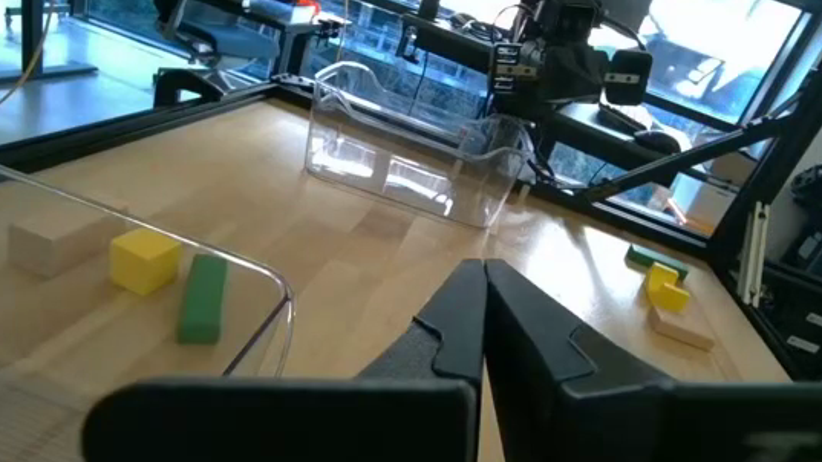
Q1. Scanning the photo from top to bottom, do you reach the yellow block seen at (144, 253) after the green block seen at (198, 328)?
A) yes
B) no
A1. B

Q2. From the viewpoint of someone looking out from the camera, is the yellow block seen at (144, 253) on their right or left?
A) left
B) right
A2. A

